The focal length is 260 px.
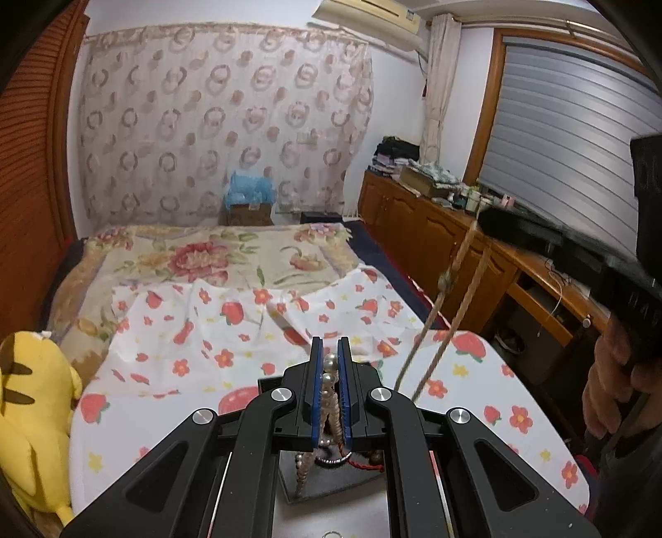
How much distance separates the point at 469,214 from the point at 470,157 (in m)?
0.504

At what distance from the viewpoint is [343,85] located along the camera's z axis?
1544mm

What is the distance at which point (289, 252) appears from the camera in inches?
44.60

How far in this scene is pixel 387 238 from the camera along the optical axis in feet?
6.482

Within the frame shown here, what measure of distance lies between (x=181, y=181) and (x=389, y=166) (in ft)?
5.399

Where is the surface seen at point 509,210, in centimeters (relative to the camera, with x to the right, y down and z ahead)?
(8.7, -3.5, 9.8)

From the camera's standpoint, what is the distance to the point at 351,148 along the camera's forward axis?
74.56 inches

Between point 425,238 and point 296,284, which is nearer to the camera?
point 296,284

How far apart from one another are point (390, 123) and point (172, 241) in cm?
194.6

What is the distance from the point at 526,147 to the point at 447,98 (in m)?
0.785

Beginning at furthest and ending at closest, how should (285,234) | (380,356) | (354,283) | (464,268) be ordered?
(464,268) > (285,234) > (354,283) > (380,356)

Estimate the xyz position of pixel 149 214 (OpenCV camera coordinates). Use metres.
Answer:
(-1.388, -0.512, 1.538)

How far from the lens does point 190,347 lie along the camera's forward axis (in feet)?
1.742

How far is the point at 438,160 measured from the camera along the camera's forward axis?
5.984 ft

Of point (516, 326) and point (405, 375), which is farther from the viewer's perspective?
point (516, 326)

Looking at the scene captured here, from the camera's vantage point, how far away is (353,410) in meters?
0.075

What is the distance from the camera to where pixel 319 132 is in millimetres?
1730

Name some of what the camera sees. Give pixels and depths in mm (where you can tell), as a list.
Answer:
- white pearl strand [329,393]
- white strawberry-print cloth [468,373]: 358 mm
- yellow plush toy [33,409]
- dark tray [327,483]: 200 mm
- wooden cabinet [434,231]: 1528 mm
